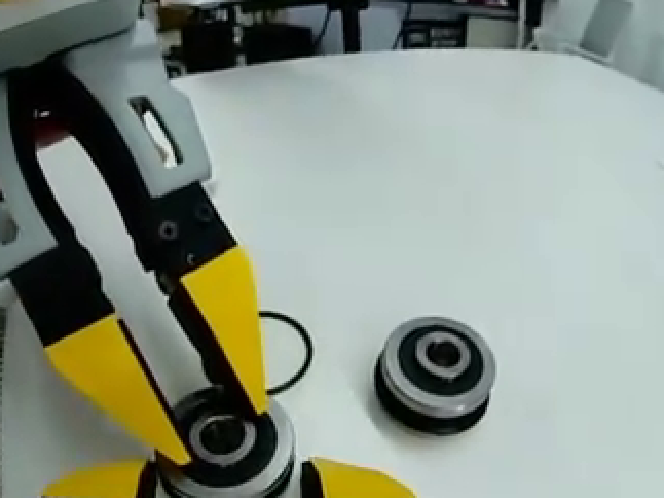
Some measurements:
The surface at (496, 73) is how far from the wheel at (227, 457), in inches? Approx. 26.1 in
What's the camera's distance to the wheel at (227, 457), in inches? Approx. 4.4 in
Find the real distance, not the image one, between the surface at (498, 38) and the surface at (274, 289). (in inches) Approx. 97.1 in
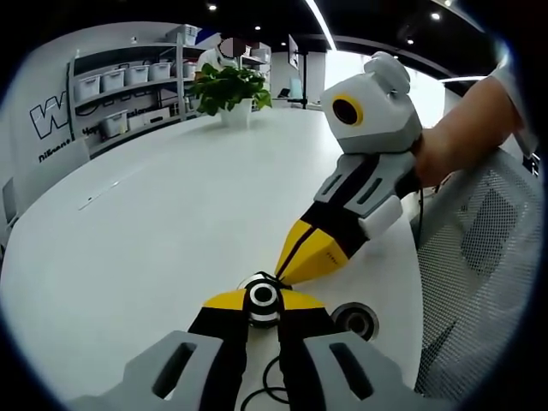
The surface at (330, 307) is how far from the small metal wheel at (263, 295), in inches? Approx. 2.4 in
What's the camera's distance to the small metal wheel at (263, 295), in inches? Approx. 4.7 in
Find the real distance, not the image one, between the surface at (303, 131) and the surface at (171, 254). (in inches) Approx. 25.4 in
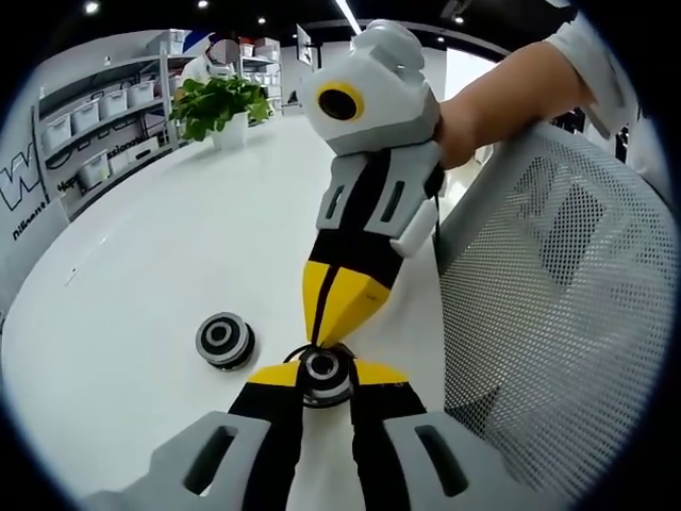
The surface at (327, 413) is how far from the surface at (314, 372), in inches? Approx. 1.2 in
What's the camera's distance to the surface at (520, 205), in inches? Approx. 6.1 in
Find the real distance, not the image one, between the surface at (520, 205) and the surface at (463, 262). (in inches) Approx. 3.5 in
